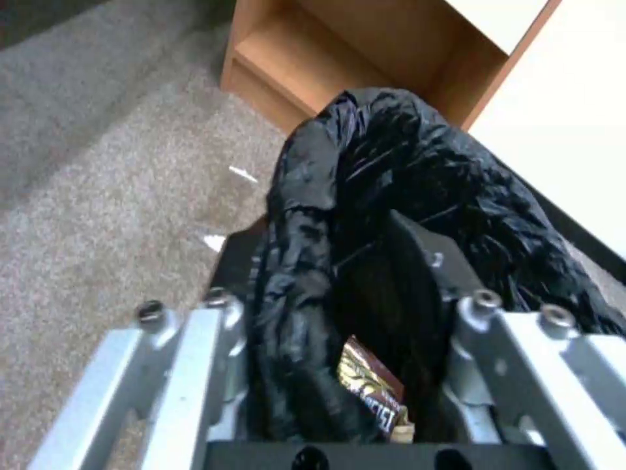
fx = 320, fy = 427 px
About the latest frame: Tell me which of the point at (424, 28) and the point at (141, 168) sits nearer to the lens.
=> the point at (141, 168)
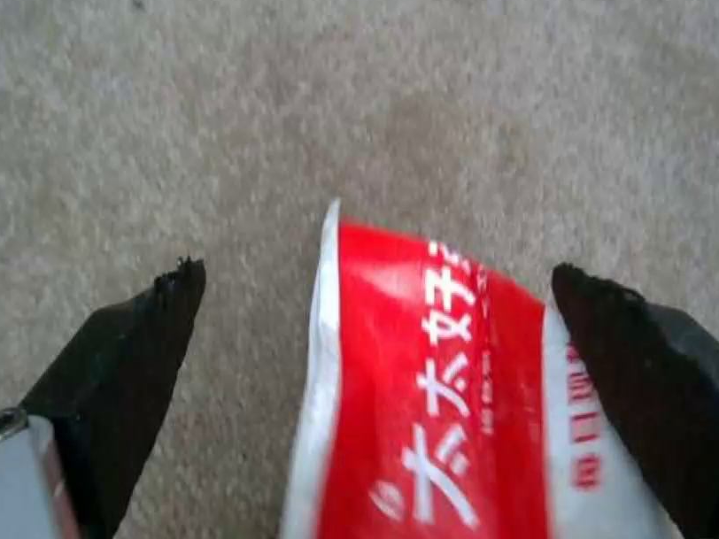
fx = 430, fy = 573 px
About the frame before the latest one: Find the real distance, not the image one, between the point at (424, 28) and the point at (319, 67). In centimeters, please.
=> 26.1 centimetres
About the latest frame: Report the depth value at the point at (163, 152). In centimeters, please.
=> 16.9 centimetres
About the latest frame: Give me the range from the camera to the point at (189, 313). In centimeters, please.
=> 10.9 centimetres
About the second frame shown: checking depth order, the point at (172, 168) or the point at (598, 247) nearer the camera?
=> the point at (172, 168)
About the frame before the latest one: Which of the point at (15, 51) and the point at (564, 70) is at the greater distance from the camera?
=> the point at (564, 70)
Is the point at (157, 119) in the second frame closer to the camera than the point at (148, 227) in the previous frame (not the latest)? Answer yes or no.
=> yes
